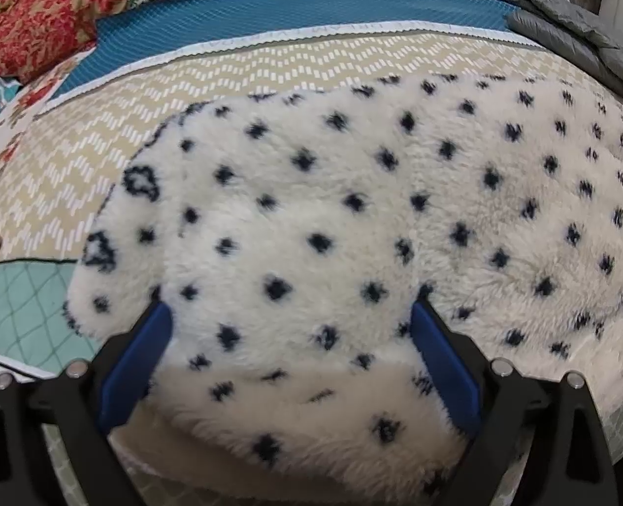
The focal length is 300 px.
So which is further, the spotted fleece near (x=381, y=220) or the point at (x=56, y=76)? the point at (x=56, y=76)
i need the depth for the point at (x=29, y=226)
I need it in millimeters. roughly 165 millimeters
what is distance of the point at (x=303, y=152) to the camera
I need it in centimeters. roughly 10.8 centimeters
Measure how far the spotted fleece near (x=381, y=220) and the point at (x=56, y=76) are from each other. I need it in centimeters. roughly 70.9 centimeters
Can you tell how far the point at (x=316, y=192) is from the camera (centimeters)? roughly 11.0 centimeters
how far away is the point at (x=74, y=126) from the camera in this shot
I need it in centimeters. roughly 22.7 centimeters
